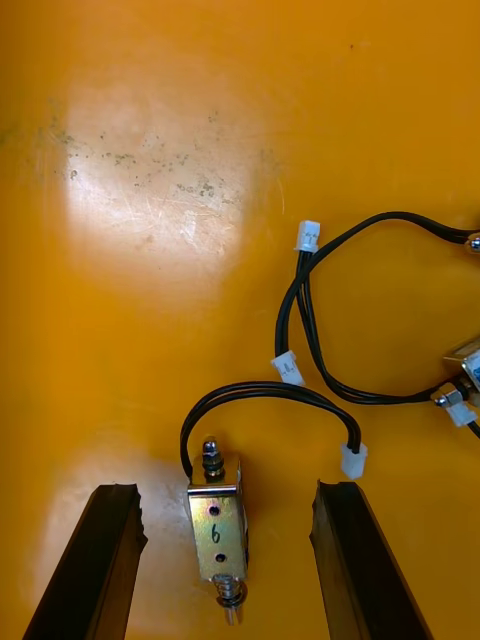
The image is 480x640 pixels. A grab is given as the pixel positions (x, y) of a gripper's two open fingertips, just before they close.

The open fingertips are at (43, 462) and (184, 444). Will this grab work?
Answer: No

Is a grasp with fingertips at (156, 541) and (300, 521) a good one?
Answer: Yes

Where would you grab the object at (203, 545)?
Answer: [[166, 539], [290, 519]]

